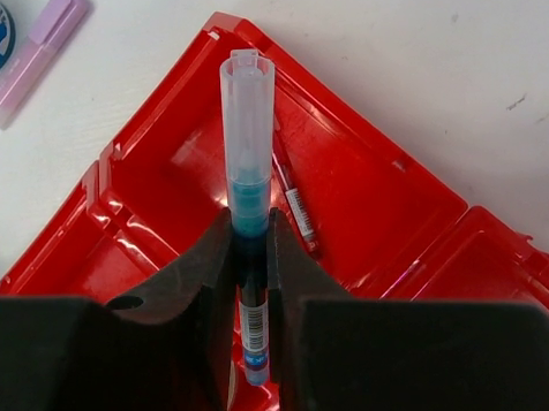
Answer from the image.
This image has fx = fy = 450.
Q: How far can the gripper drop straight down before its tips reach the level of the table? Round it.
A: I'd estimate 15 cm.
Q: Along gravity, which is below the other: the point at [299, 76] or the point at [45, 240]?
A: It's the point at [45, 240].
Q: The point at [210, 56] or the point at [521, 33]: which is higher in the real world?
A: The point at [210, 56] is higher.
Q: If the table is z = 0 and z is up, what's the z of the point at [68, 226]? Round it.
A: Its height is 4 cm.
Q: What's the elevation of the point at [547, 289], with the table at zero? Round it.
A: It's 8 cm up.
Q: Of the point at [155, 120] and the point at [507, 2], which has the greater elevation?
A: The point at [155, 120] is higher.
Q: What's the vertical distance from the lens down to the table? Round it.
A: The camera is at 29 cm.
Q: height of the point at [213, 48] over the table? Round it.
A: It's 4 cm up.
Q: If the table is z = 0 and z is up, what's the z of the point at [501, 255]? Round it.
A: Its height is 8 cm.
